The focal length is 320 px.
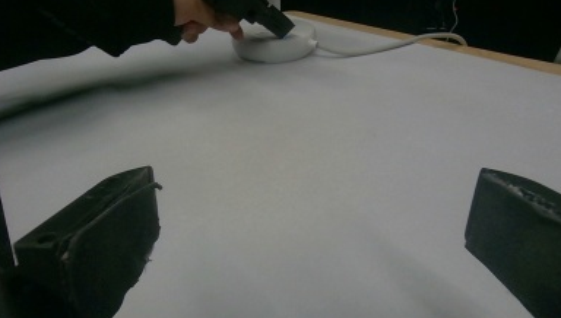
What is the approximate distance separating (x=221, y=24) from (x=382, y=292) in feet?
1.059

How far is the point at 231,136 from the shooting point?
0.280 metres

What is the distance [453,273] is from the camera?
16.5 cm

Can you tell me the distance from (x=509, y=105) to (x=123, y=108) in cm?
38.4

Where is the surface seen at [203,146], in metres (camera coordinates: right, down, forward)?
(-0.065, -0.011, 0.270)

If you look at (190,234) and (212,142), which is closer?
(190,234)

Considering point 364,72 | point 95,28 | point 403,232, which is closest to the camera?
point 403,232

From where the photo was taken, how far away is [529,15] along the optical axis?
37.77 inches

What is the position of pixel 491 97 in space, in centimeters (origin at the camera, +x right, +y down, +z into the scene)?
(21.2, -6.3, 31.9)

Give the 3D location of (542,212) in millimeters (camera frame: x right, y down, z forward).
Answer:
(56, 12, 68)

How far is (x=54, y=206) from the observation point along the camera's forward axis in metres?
0.218

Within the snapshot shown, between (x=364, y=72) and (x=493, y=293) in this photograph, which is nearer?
(x=493, y=293)

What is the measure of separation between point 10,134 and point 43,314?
0.328m

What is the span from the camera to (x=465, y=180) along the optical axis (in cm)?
22.4

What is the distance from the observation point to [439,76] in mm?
363

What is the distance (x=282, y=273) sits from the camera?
0.558 feet

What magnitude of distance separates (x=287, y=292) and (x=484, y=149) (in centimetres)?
19.6

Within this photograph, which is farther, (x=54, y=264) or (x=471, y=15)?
(x=471, y=15)

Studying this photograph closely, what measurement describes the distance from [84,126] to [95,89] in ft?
0.290

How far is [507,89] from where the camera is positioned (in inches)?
13.04

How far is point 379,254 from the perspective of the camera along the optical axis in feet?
0.580

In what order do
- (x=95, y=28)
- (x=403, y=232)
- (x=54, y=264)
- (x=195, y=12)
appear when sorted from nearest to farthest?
1. (x=54, y=264)
2. (x=403, y=232)
3. (x=95, y=28)
4. (x=195, y=12)
